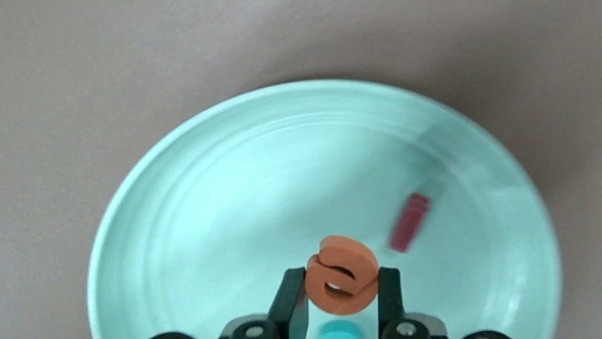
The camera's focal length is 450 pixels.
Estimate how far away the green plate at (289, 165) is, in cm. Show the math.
Actual size ~ 17.7 cm
Opposite edges: (102, 222), (548, 216)
Apparent size = sqrt((548 - 102)**2 + (222 - 216)**2) = 446 px
Depth = focal length * actual size / apparent size = 450 * 17.7 / 446 = 17.9 cm
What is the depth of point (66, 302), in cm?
20.8
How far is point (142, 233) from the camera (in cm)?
18.7
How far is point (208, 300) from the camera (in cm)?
20.5
